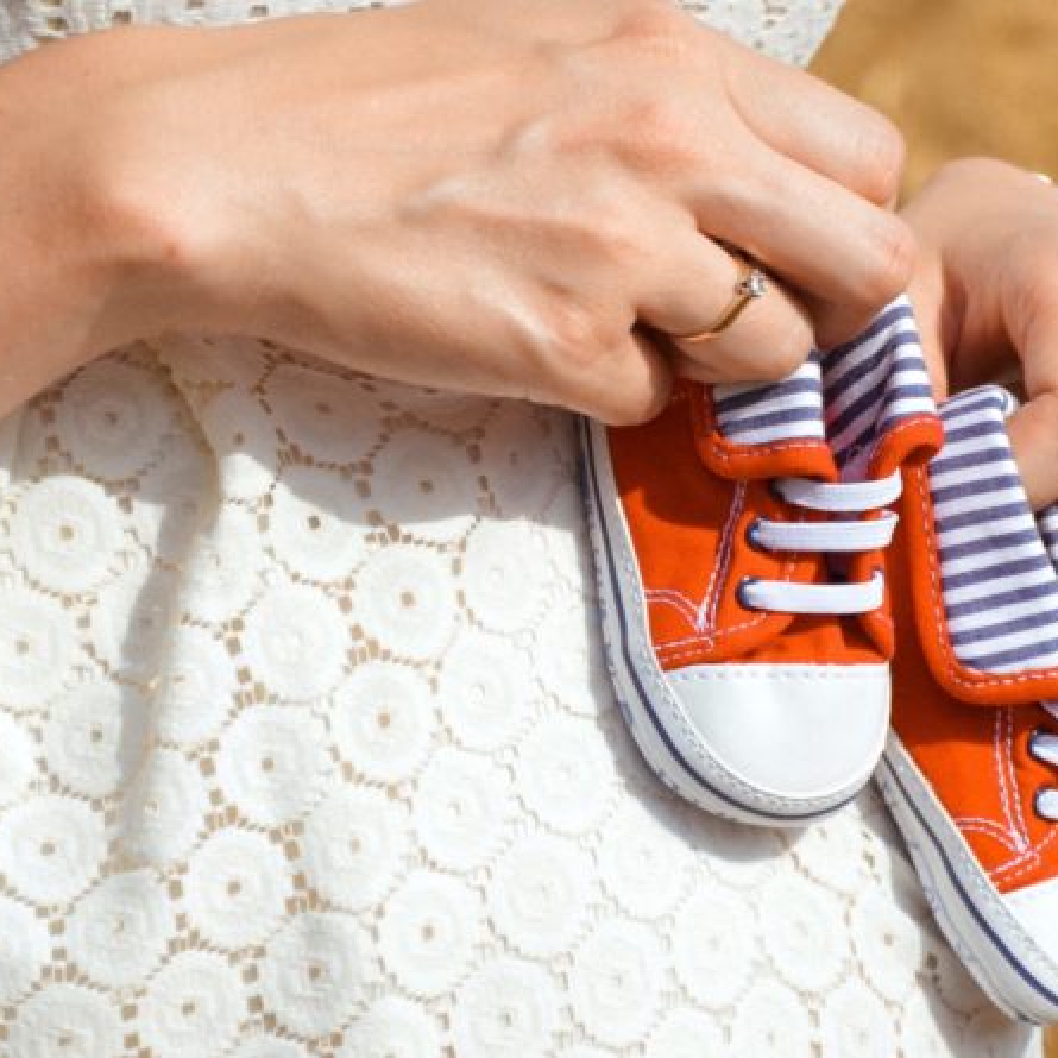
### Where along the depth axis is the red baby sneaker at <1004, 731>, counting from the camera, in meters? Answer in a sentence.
In camera coordinates, the red baby sneaker at <1004, 731> has a depth of 0.690 meters.

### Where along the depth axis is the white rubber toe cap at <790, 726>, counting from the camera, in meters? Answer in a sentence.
In camera coordinates, the white rubber toe cap at <790, 726> has a depth of 0.641 meters.

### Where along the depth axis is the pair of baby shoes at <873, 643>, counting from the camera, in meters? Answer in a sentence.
In camera coordinates, the pair of baby shoes at <873, 643> has a depth of 0.665 meters.

